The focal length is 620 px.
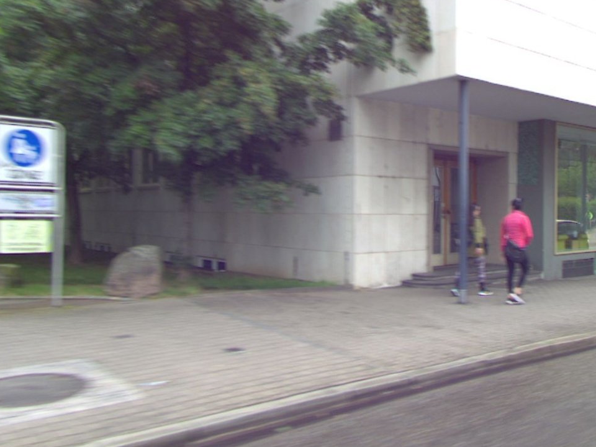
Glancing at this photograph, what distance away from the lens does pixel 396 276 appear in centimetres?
1197

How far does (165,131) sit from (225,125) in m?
0.85

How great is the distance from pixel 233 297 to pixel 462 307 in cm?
344

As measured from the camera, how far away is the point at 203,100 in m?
8.95

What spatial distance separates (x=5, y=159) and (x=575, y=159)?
1679cm

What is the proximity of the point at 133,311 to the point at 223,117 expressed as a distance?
113 inches

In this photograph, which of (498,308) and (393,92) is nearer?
(498,308)

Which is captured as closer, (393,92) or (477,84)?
(477,84)

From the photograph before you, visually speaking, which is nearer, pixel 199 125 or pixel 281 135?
pixel 199 125

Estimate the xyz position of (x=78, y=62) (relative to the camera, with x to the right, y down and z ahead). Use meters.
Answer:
(-3.25, -2.31, 9.42)

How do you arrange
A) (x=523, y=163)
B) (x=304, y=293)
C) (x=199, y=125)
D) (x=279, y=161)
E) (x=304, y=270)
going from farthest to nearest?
(x=523, y=163) > (x=304, y=270) > (x=279, y=161) > (x=304, y=293) > (x=199, y=125)

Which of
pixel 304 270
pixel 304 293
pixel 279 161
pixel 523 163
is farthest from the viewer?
pixel 523 163

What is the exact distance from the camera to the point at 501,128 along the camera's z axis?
547 inches

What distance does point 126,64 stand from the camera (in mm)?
10030

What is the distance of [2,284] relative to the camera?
9.57 metres

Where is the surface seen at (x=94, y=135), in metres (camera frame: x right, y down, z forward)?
(-3.43, -1.44, 10.73)

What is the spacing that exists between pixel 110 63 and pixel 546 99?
7.91 meters

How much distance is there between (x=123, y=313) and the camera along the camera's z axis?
310 inches

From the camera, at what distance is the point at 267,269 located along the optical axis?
13.8 metres

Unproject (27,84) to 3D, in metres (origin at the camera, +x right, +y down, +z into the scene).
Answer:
(-5.36, -2.68, 12.66)

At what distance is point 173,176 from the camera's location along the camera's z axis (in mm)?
11550

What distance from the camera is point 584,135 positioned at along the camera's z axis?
594 inches

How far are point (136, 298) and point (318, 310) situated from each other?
8.77 feet
